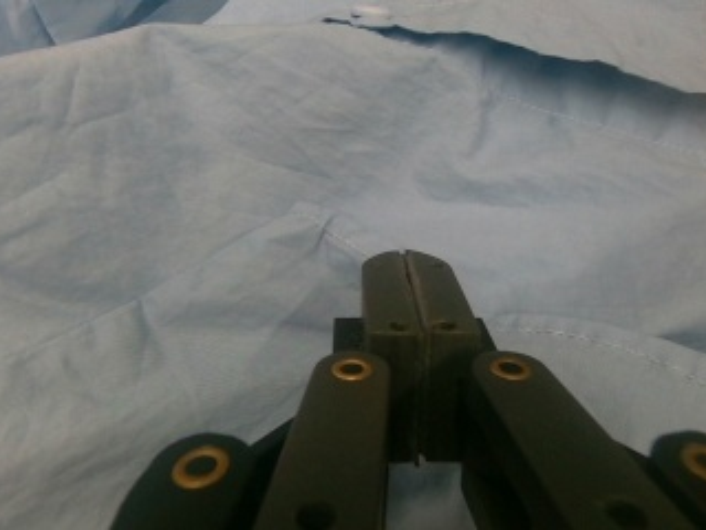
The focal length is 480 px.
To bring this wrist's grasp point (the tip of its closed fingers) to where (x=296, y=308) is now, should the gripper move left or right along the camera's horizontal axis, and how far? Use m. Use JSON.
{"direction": "left", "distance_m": 0.025}

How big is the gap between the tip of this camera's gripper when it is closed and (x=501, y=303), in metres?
0.030

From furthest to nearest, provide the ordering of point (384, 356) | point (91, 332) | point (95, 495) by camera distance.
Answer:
1. point (91, 332)
2. point (95, 495)
3. point (384, 356)

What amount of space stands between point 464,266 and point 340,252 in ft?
0.119

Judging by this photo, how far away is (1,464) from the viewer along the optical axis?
0.333 ft

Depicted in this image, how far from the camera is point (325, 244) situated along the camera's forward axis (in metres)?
0.146

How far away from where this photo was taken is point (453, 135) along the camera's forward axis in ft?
0.557

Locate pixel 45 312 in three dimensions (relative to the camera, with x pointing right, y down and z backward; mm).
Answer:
(-89, 14, -138)

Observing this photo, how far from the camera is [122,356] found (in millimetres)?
124

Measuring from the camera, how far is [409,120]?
0.173m

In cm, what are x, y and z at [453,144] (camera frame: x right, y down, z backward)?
(3.5, -4.2, -16.8)

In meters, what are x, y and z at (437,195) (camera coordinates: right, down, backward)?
(0.029, -0.023, -0.161)

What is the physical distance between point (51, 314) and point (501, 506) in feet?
0.428

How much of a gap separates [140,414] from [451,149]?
126mm

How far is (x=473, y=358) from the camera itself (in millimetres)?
79

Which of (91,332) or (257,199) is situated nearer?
(91,332)

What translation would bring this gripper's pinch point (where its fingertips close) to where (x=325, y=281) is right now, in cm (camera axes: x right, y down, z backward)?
(-1.8, -0.3, -2.4)

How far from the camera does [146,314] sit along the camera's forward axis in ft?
0.438

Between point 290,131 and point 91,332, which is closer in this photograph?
point 91,332

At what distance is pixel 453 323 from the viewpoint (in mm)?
82

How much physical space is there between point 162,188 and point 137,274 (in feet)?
0.115

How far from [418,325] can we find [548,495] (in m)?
0.036

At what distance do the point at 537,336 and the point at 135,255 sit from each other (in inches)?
4.73

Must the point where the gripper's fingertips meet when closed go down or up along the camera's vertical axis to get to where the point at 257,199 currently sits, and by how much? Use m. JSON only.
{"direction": "up", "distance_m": 0.029}

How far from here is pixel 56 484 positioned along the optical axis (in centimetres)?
10.2

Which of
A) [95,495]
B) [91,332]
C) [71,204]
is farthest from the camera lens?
[71,204]
